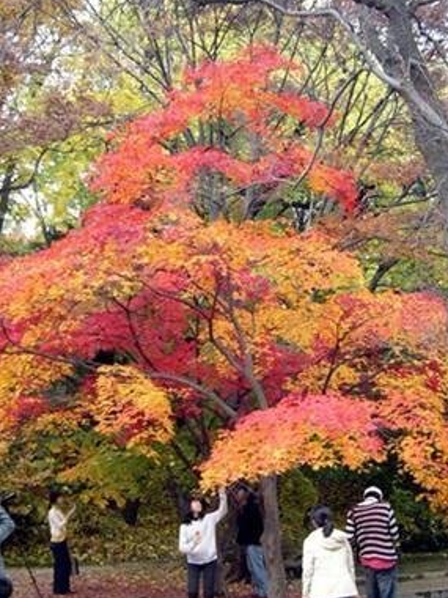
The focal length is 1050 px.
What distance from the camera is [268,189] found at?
48.4 ft

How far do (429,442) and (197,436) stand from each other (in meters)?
3.76

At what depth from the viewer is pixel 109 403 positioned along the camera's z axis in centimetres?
1134

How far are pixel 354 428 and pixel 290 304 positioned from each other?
2534 mm

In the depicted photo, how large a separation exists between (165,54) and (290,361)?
19.8 ft

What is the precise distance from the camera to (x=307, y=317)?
465 inches

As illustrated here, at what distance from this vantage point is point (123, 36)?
1682cm

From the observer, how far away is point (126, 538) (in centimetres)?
2111

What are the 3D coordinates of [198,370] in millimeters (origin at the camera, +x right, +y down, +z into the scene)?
(-316, 897, 13108)

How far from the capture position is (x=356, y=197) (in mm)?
14442

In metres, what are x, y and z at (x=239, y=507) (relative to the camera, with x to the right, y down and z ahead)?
(0.22, 2.96, 14.88)

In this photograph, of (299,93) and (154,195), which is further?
(299,93)

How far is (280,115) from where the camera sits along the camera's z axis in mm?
14599

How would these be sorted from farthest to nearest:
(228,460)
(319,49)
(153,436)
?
(319,49)
(153,436)
(228,460)

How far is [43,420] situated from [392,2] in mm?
6801

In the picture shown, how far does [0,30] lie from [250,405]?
24.9 ft

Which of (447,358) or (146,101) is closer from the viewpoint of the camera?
(447,358)

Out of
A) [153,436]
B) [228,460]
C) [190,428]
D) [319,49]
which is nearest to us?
[228,460]

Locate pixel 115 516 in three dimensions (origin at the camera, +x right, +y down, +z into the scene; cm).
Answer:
(-227, 456, 2191)

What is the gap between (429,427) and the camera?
37.3 ft

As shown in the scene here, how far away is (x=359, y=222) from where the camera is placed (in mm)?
13700

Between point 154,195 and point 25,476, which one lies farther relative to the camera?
point 25,476

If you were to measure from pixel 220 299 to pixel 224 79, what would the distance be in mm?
2577
